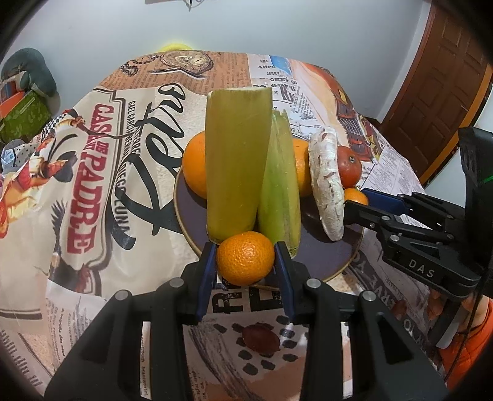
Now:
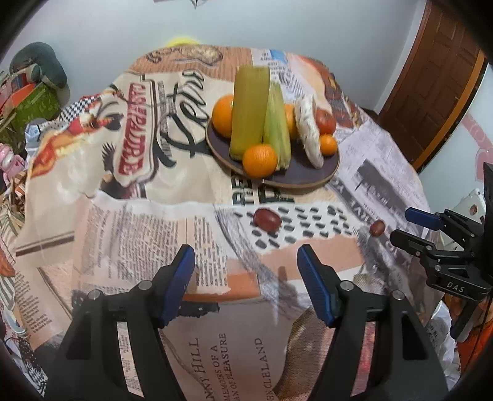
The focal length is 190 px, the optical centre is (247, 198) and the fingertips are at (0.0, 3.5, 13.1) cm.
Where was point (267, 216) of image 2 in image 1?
[260, 335]
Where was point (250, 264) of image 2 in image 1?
[235, 392]
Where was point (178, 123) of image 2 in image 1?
[141, 170]
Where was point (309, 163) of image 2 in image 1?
[326, 238]
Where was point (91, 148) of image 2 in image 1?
[40, 211]
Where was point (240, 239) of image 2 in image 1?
[223, 363]
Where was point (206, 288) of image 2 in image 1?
out of view
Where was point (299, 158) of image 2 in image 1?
[311, 230]
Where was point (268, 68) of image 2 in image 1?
[267, 84]
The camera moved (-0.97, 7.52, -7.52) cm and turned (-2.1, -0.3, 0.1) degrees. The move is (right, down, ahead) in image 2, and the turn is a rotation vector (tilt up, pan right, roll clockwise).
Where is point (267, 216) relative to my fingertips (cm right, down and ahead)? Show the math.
Match in image 1: (260, 335)
Lens distortion: too large to triangulate
Estimated depth ≈ 18.1 cm
Right of the camera = (x − centre x) × depth / focal length = (267 − 247) × 18.1 / 190 = 1.9 cm
Down from the camera = (y − centre y) × depth / focal length = (216 − 198) × 18.1 / 190 = 1.7 cm
Offset = (right, down, depth) − fingertips = (1.9, 1.7, 18.1) − (0.0, 3.5, 13.1) = (1.9, -1.8, 5.0) cm
Between the fingers? no
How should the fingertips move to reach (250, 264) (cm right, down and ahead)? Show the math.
Match in image 1: (235, 392)
Lens distortion: too large to triangulate
Estimated depth ≈ 16.0 cm
Right of the camera ≈ 0.2 cm
Down from the camera ≈ 5.8 cm
Offset = (right, down, depth) − fingertips = (0.2, 5.8, 16.0) − (0.0, 3.5, 13.1) = (0.2, 2.3, 2.9) cm
Between the fingers? no
